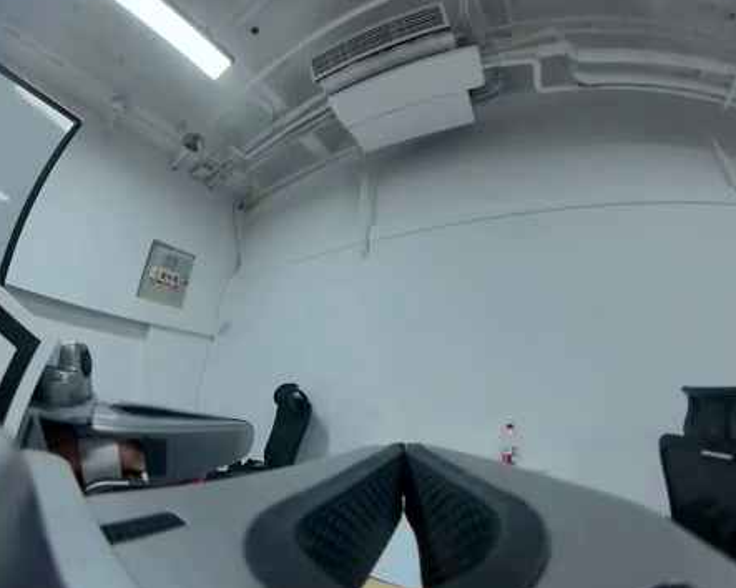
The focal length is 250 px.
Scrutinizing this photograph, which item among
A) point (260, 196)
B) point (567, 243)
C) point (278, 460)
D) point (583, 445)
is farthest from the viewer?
point (260, 196)

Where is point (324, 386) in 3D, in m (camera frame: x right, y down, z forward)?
(-0.300, 0.609, 1.612)

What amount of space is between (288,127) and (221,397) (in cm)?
250.5

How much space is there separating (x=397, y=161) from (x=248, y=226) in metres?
1.889

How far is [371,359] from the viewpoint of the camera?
1.494 m

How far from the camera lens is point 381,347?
4.873 ft

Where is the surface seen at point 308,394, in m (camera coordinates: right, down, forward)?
(-0.431, 0.690, 1.665)

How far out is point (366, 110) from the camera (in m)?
1.535

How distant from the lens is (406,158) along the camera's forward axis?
76.07 inches

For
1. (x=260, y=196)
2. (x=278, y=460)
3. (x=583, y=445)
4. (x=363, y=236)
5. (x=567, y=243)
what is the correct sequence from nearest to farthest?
(x=583, y=445)
(x=567, y=243)
(x=278, y=460)
(x=363, y=236)
(x=260, y=196)

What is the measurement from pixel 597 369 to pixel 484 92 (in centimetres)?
176.2

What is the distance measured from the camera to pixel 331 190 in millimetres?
2257

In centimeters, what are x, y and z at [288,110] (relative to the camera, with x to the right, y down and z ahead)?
(-71.8, -156.5, 191.5)

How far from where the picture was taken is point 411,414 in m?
1.259

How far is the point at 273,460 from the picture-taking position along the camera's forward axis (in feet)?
4.725

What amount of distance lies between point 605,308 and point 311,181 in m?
2.642

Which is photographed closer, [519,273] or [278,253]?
[519,273]

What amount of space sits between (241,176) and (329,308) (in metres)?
1.836

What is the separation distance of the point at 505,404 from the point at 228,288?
273.8cm

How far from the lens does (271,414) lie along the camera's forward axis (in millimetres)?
1798

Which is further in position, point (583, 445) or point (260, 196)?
point (260, 196)

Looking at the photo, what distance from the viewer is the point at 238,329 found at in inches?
92.06

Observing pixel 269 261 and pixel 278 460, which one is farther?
pixel 269 261
